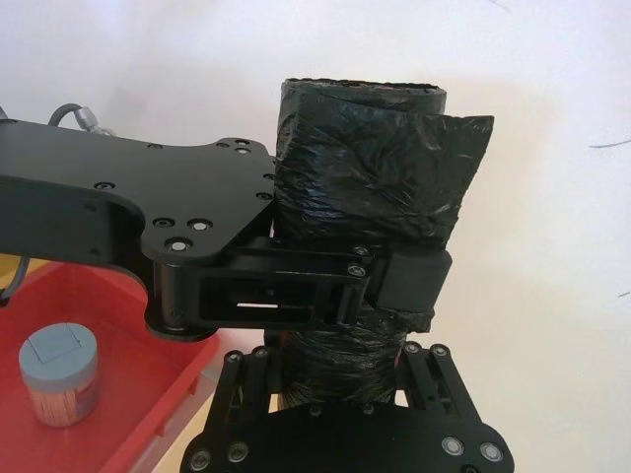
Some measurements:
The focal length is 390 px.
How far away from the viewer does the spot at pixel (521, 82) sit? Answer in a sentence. The camera is separated from the spot at pixel (521, 82) by 7.6 inches.
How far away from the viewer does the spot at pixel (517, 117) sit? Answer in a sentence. The camera is separated from the spot at pixel (517, 117) by 7.9 inches.
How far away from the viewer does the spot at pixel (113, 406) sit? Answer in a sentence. The camera is separated from the spot at pixel (113, 406) by 13.2 inches.
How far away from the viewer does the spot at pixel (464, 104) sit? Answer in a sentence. The camera is separated from the spot at pixel (464, 104) by 8.1 inches.
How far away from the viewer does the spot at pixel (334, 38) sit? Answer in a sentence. The camera is separated from the spot at pixel (334, 38) by 8.2 inches.
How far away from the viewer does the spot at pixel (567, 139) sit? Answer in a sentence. The camera is separated from the spot at pixel (567, 139) by 7.8 inches.
